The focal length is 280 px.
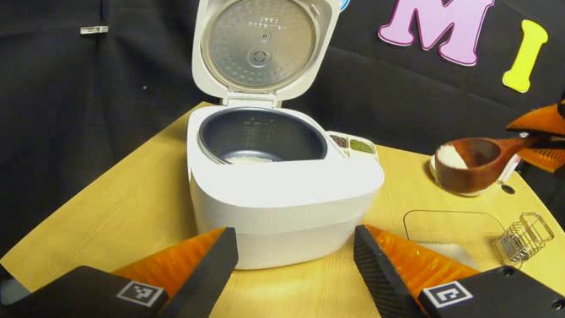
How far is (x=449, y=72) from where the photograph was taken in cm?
69.4

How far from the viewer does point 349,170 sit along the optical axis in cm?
30.9

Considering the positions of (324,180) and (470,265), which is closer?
(324,180)

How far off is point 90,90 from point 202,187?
0.81 meters

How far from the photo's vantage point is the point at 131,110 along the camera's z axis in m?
0.87

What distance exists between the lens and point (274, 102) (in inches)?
20.44

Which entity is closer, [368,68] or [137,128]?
[368,68]

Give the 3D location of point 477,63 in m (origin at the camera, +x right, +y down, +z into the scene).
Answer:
(0.639, -0.317, 0.656)

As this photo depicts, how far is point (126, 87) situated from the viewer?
31.83 inches

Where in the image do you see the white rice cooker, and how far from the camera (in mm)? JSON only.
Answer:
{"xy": [285, 191], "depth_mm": 270}

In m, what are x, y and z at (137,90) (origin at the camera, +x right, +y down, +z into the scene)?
(-0.524, -0.252, 0.834)

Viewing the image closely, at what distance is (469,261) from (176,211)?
0.54 m

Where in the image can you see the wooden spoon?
(474, 165)

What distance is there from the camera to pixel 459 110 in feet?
2.49

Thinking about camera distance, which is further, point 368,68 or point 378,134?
point 378,134

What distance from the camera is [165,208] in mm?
432

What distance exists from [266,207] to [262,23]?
0.33 meters

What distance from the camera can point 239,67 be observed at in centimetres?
45.1

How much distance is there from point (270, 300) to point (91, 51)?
927mm
